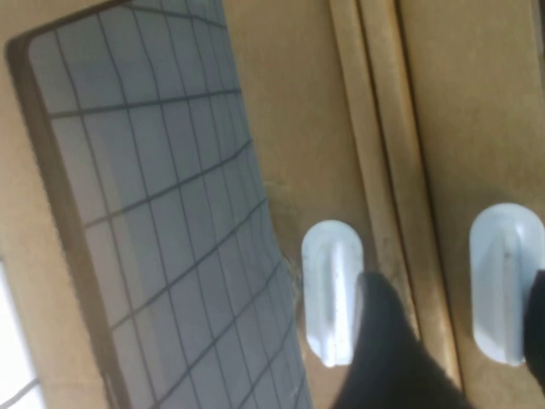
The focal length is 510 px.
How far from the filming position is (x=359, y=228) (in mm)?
132

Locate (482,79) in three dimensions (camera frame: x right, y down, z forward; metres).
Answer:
(0.048, -0.029, 0.116)

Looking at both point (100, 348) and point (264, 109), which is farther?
point (100, 348)

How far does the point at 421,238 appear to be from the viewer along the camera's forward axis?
12.6 cm

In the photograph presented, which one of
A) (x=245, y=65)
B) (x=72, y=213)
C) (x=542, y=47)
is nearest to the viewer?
(x=542, y=47)

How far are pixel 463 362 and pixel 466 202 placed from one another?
0.041 metres

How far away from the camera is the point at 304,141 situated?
13.3cm

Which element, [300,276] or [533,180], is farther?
[300,276]

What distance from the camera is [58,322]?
183 millimetres

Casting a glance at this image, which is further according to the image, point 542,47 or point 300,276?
point 300,276

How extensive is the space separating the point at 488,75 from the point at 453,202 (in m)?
0.030

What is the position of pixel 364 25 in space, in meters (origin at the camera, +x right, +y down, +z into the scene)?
(0.023, -0.043, 0.121)

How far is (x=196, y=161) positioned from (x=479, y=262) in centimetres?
21.9

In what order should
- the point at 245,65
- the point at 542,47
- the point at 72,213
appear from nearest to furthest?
the point at 542,47 → the point at 245,65 → the point at 72,213

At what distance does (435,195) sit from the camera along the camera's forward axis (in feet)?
0.412

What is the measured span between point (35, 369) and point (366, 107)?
15.8 cm

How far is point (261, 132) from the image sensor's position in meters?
0.137

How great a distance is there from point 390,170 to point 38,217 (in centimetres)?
11.8

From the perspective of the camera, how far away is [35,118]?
6.69 inches

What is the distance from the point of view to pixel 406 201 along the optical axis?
126 mm

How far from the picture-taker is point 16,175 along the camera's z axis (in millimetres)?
173

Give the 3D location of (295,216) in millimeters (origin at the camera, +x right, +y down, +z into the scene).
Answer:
(8, 2, 138)
